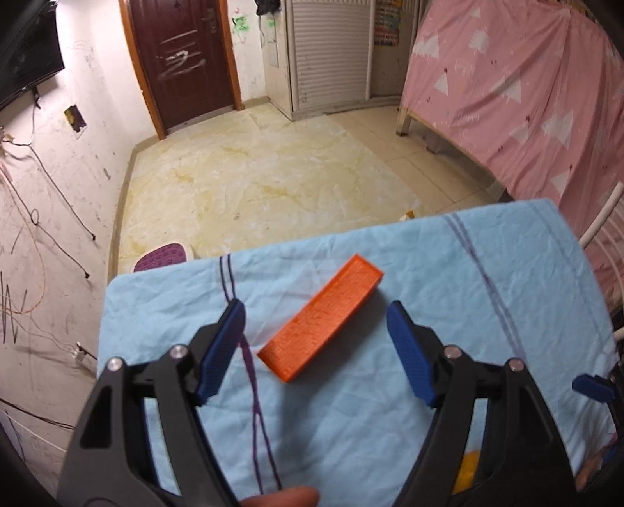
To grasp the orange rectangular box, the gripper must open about 2.4cm.
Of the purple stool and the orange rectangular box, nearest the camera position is the orange rectangular box.
